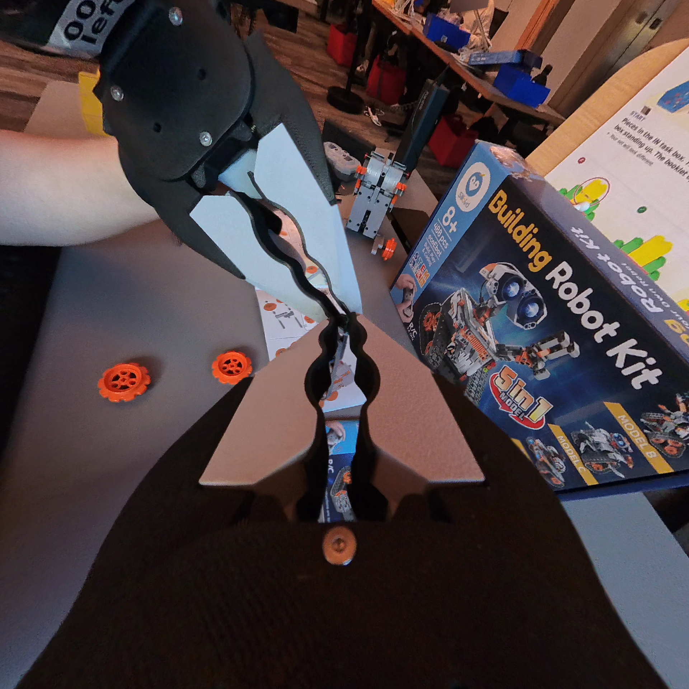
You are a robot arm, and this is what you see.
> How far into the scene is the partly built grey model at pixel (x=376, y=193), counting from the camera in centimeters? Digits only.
47.4
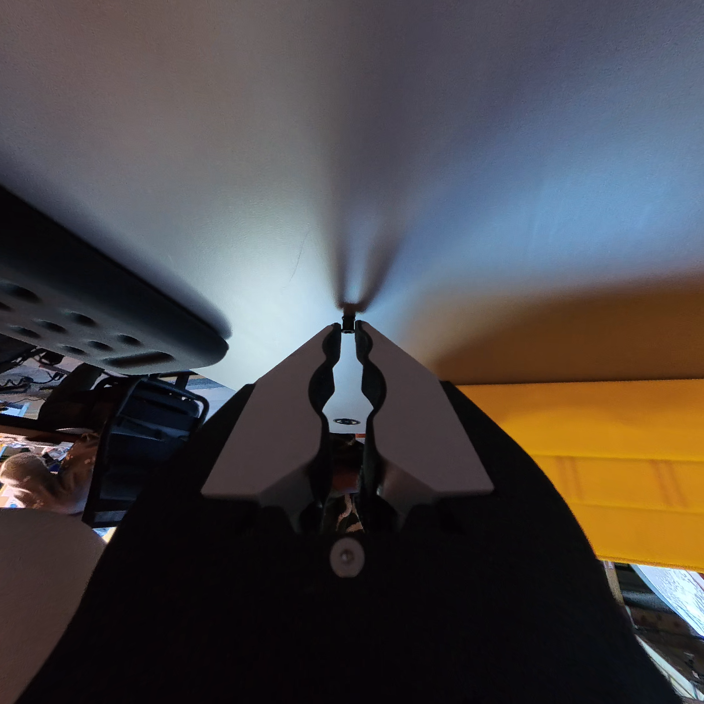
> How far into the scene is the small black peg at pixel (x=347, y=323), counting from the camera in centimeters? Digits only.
14.9
